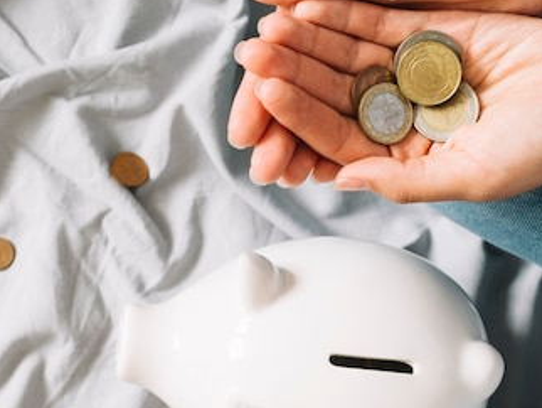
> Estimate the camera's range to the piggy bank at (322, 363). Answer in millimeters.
about 703 millimeters
